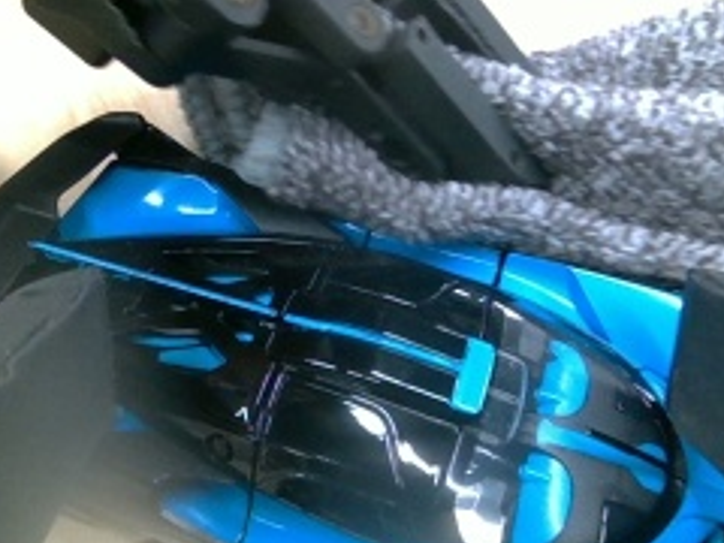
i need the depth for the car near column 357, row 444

Around 3.5 in.

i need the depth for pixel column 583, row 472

Around 3.7 in.

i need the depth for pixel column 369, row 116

Around 4.1 in.

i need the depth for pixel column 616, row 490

Around 3.7 in.

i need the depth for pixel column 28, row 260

Around 4.1 in.

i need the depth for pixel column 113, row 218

Around 4.6 in.

